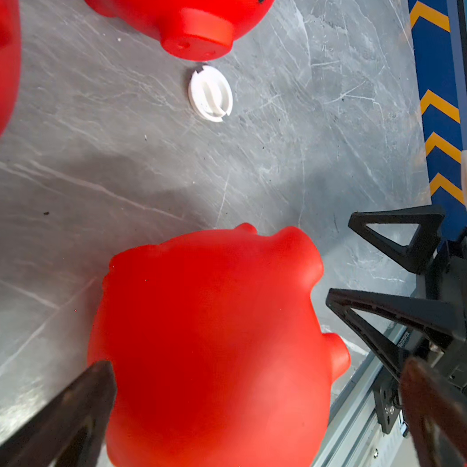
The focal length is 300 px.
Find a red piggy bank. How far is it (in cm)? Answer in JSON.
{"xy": [205, 330], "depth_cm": 10.3}
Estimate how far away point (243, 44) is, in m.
0.244
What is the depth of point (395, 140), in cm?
47.8
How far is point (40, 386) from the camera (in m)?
0.139
